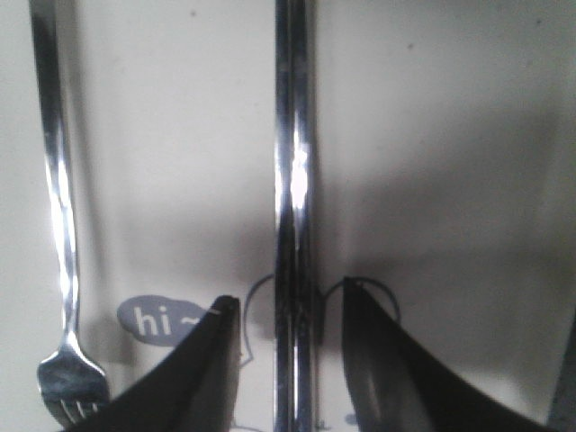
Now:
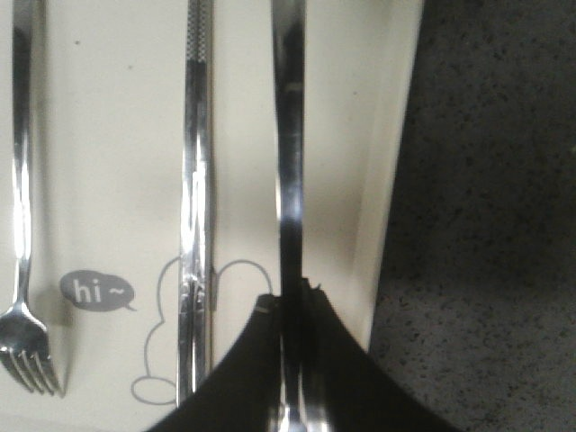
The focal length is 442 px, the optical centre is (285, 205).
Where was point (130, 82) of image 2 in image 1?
[196, 36]
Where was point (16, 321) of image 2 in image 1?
[67, 366]
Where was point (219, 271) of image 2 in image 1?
[326, 292]
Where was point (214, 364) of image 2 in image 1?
[322, 412]
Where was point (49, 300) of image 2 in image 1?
[106, 334]
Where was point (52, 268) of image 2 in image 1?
[107, 294]
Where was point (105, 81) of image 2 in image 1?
[161, 37]
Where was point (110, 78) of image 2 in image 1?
[167, 33]
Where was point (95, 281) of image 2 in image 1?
[163, 308]
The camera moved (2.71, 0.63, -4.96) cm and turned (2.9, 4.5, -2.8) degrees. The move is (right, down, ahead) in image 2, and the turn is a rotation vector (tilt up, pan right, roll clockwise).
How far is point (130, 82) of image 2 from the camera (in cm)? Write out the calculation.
In image 1: (196, 36)
Lens distortion: small
With the camera's turn undone = (196, 36) rotated by (-2.9, -4.5, 2.8) degrees = (169, 53)
Disparity in x = 169 − 130 = 39 px
Pixels from centre = 169 − 285 = -116 px
Depth = (focal length × move right − pixels from centre × move ahead) / disparity = (442 × 2.71 − (-116) × (-4.96)) / 39 = (1197.82 − 575.36) / 39 = 622.46 / 39 = 16.0 cm
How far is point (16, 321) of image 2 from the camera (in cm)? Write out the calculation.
In image 1: (67, 366)
Lens distortion: small
With the camera's turn undone = (67, 366) rotated by (-2.9, -4.5, 2.8) degrees = (8, 387)
Disparity in y = 387 − 321 = 66 px
Pixels from centre = 387 − 205 = 182 px
Depth = (focal length × move down − pixels from centre × move ahead) / disparity = (442 × 0.63 − 182 × (-4.96)) / 66 = (278.46 − (-902.72)) / 66 = 1181.18 / 66 = 17.9 cm
